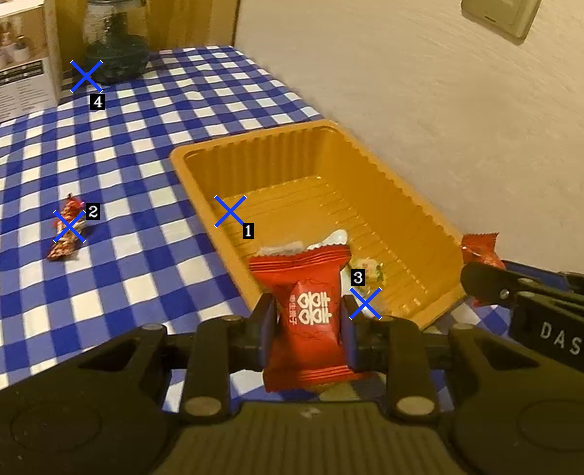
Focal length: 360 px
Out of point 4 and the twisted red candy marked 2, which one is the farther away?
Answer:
point 4
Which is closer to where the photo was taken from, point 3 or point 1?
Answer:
point 3
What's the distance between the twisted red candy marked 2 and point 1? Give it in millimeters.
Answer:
180mm
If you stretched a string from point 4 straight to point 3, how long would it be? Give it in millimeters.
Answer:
643mm
